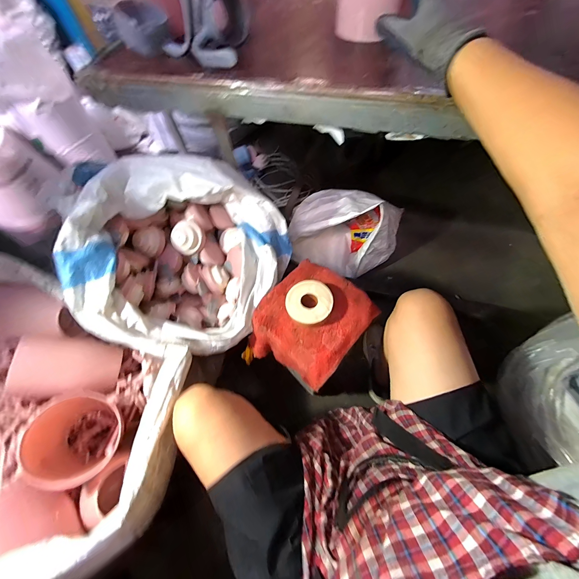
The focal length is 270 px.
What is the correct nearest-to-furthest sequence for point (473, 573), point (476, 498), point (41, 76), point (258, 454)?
point (473, 573)
point (476, 498)
point (258, 454)
point (41, 76)

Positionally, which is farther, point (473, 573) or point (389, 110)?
point (389, 110)

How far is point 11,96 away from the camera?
116.2 cm

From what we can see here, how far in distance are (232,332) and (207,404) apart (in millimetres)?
199

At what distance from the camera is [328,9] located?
2.232ft

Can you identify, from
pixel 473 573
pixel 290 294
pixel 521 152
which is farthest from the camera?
pixel 290 294

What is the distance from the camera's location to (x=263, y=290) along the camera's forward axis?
65.1cm

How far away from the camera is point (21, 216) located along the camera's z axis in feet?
4.310

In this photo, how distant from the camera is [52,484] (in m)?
0.431

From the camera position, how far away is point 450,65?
299 mm

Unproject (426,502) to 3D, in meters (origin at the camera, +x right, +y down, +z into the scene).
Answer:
(0.132, 0.204, 0.256)

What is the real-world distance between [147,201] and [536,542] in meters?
0.733

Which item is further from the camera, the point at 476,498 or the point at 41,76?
the point at 41,76

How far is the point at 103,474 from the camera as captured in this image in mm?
512

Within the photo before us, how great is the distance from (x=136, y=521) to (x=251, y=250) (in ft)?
1.875

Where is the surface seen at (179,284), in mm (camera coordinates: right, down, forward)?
(-294, -12, 712)

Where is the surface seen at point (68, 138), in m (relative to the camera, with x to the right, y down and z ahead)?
(-1.144, -0.781, 1.382)

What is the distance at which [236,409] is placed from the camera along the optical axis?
46.7cm

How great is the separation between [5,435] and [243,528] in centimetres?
55.7

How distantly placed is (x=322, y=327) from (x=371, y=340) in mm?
397

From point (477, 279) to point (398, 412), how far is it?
3.081ft

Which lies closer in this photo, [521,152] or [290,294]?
[521,152]

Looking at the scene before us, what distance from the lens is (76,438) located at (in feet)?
2.042
